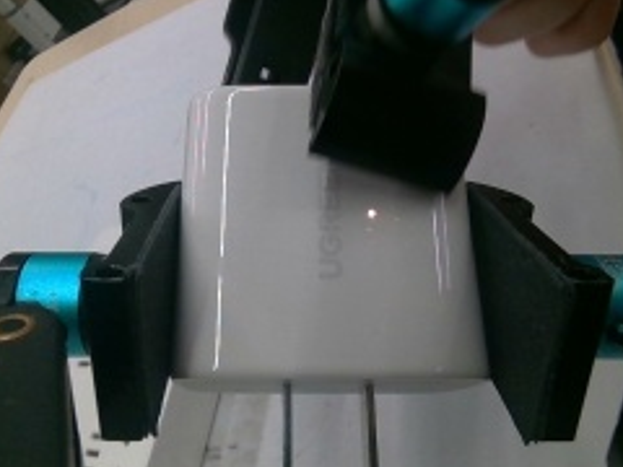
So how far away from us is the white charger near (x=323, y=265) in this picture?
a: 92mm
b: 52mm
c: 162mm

a

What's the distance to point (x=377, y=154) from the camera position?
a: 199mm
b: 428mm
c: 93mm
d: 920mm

c

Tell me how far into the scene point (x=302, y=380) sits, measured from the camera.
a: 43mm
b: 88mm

b

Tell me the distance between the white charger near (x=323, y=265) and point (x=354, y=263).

5mm.

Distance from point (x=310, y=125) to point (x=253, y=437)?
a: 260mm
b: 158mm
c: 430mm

b

